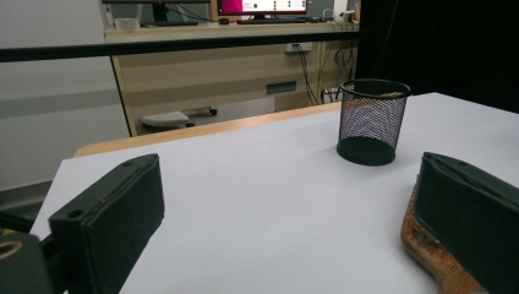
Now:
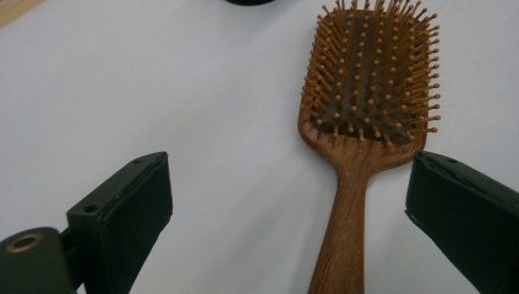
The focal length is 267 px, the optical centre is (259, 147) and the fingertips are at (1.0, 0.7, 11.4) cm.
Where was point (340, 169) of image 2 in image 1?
[441, 273]
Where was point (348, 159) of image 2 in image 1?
[447, 267]
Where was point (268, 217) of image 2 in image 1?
out of view
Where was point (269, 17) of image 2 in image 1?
[375, 174]
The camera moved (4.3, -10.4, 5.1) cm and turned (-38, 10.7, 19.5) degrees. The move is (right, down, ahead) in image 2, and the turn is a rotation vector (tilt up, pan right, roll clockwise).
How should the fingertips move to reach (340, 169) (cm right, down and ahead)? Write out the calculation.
In image 1: (441, 273)
Lens distortion: small
With the camera's turn undone = (441, 273) rotated by (38, -10.7, -19.5) degrees = (373, 34)
Shift in y = 34 - 169 = -135 px
Pixels from centre = 34 - 147 = -113 px
Depth = (focal length * move down - pixels from centre * move ahead) / shift = (267 * (-10.4) - (-113) * 5.1) / (-135) = (-2776.8 - (-576.3)) / (-135) = -2200.5 / (-135) = 16.3 cm
Right of the camera = (x - centre x) * depth / focal length = (340 - 259) * 16.3 / 267 = 4.9 cm
Down from the camera = (y - centre y) * depth / focal length = (169 - 147) * 16.3 / 267 = 1.3 cm
From the fingertips = (right, down, depth) - fingertips = (4.9, 1.3, 16.3) - (1.0, 0.7, 11.4) = (3.9, 0.6, 4.9) cm
Is that point where the fingertips would close? no
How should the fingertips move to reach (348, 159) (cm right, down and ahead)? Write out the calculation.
In image 1: (447, 267)
Lens distortion: small
With the camera's turn undone = (447, 267) rotated by (38, -10.7, -19.5) degrees = (378, 26)
Shift in y = 26 - 159 = -133 px
Pixels from centre = 26 - 147 = -121 px
Depth = (focal length * move down - pixels from centre * move ahead) / shift = (267 * (-10.4) - (-121) * 5.1) / (-133) = (-2776.8 - (-617.1)) / (-133) = -2159.7 / (-133) = 16.2 cm
Right of the camera = (x - centre x) * depth / focal length = (348 - 259) * 16.2 / 267 = 5.4 cm
Down from the camera = (y - centre y) * depth / focal length = (159 - 147) * 16.2 / 267 = 0.7 cm
From the fingertips = (right, down, depth) - fingertips = (5.4, 0.7, 16.2) - (1.0, 0.7, 11.4) = (4.4, 0.0, 4.8) cm
Is that point where the fingertips would close? no
